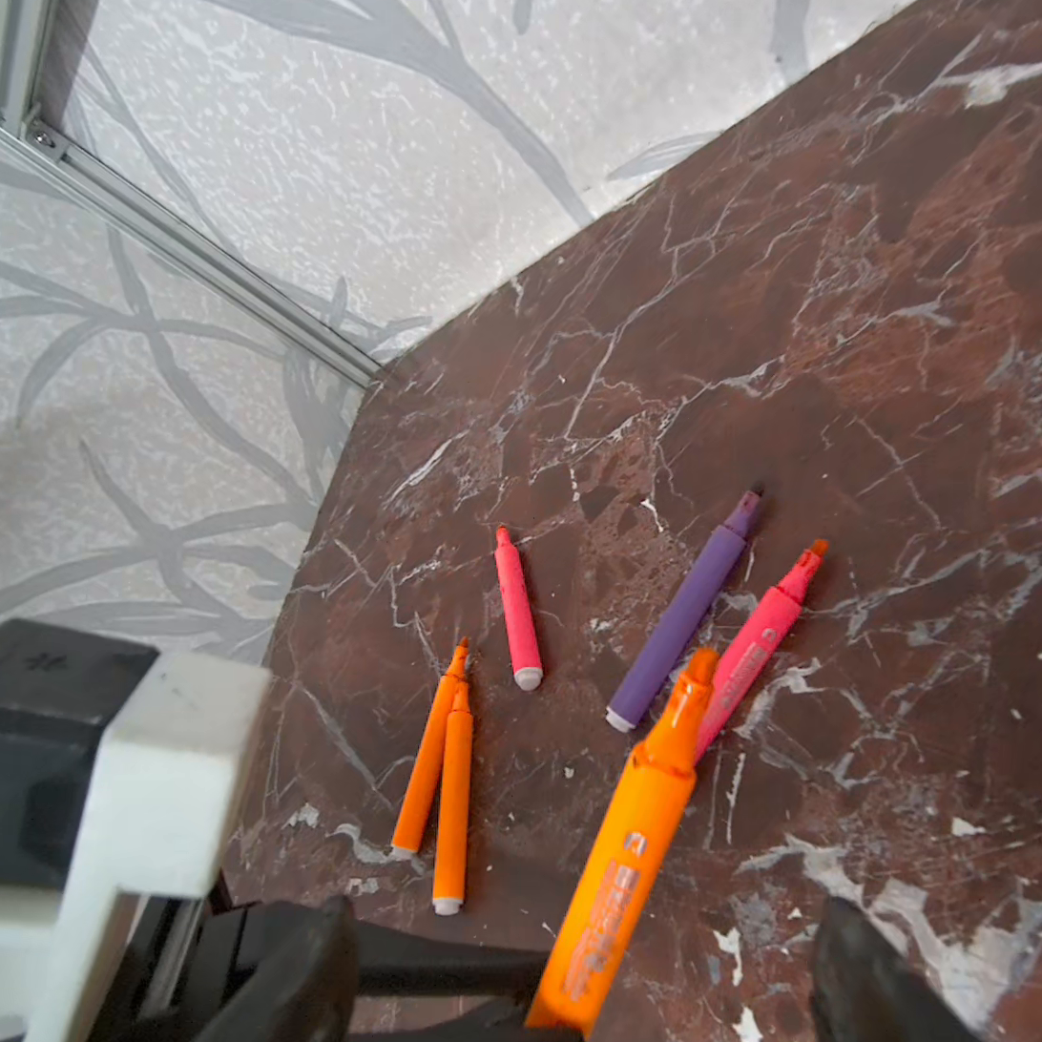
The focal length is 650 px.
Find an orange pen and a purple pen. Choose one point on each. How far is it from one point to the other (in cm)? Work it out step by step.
Orange pen: pixel (406, 841), depth ≈ 36.4 cm
Purple pen: pixel (680, 621), depth ≈ 29.0 cm
Difference across the image ≈ 18.8 cm
Depth difference = 36.4 - 29.0 = 7.4 cm
Distance = sqrt(difference across the image^2 + depth difference^2) = sqrt(18.8^2 + 7.4^2) = 20.2 cm
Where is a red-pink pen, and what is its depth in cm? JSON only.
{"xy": [782, 602], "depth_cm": 25.6}
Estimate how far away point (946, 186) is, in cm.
29.7
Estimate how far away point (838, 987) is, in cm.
8.3
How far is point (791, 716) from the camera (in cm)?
24.7
